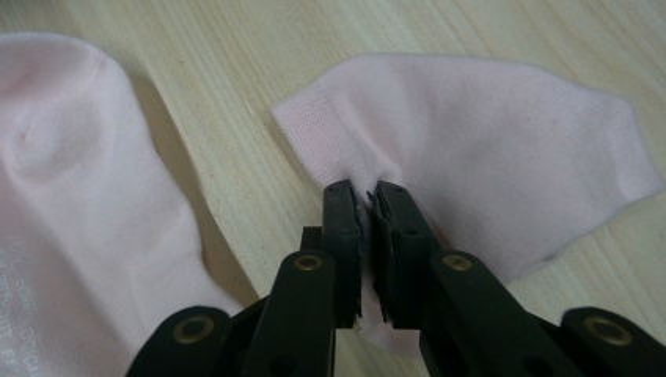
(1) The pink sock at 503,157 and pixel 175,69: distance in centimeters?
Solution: about 11.4 cm
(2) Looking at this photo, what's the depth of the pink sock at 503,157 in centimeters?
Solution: about 10.3 cm
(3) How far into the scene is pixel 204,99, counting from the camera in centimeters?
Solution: about 11.9 cm
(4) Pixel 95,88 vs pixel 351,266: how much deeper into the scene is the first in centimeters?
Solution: about 4.1 cm
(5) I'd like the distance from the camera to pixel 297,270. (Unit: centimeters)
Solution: about 6.7 cm
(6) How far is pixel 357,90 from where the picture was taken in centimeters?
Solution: about 11.4 cm
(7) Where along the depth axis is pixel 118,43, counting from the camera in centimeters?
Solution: about 12.2 cm
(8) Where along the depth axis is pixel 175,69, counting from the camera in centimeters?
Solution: about 12.1 cm
